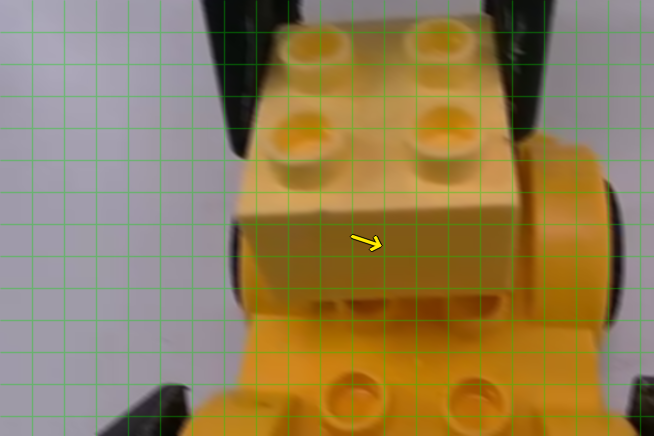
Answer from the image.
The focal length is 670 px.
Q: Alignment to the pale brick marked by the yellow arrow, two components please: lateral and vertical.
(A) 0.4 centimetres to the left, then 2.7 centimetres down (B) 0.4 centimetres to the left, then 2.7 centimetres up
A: B
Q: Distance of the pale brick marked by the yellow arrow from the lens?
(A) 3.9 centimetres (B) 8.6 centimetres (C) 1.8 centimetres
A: B
